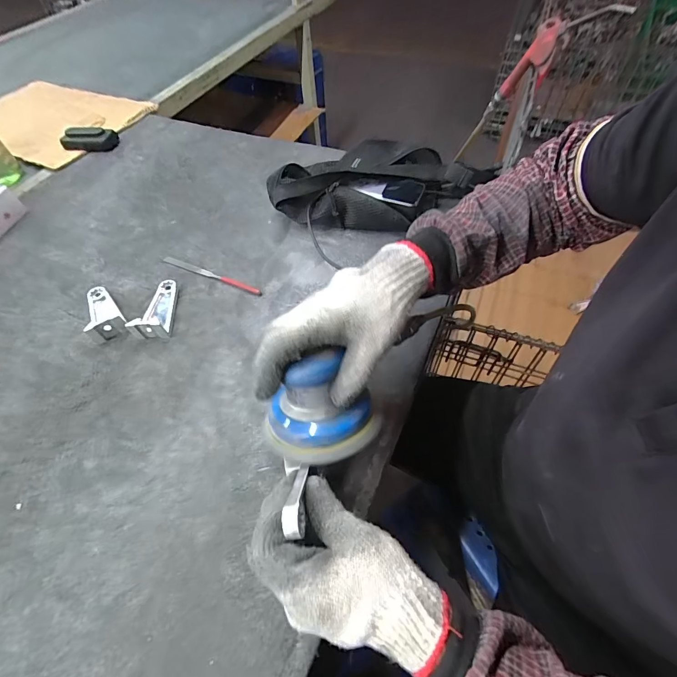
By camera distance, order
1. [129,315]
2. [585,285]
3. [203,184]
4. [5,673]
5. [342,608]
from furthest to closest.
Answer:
[585,285], [203,184], [129,315], [5,673], [342,608]

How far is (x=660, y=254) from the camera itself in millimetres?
232

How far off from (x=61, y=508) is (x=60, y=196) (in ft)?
1.95

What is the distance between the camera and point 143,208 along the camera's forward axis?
640mm

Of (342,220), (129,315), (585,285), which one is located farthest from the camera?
(585,285)

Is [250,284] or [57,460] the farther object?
[250,284]

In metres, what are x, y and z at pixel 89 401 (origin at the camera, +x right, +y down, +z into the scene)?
(-0.296, 0.075, 0.432)

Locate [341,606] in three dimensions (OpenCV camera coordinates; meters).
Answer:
(0.002, 0.175, 0.237)

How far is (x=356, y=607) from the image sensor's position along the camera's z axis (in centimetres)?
23.9

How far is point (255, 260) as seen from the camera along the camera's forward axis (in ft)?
1.80

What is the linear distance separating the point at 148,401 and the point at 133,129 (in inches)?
26.79

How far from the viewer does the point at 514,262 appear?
353 millimetres

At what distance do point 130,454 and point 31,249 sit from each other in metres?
0.44

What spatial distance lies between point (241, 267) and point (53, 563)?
39.7 centimetres

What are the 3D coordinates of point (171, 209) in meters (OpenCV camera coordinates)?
(-0.293, -0.226, 0.637)

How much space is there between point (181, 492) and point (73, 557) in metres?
0.10

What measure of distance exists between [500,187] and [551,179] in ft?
0.14

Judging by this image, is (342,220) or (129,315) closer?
(129,315)

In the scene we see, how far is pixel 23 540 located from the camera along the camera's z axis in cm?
34.8

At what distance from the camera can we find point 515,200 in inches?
13.22

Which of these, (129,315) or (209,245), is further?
(209,245)

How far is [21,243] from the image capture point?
23.70 inches

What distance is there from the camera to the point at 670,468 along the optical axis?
8.32 inches
